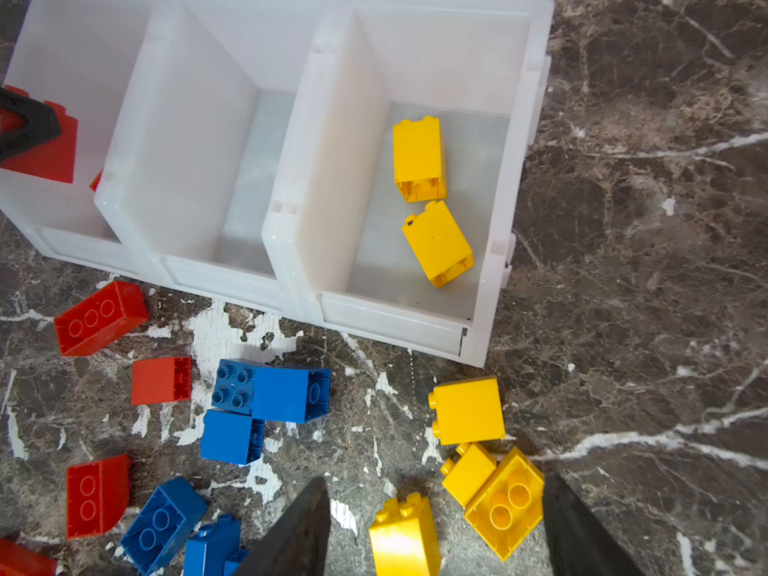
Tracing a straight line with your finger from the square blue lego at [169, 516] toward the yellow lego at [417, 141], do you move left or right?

right

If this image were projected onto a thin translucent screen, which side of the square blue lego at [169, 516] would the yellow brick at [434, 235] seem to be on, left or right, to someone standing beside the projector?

right

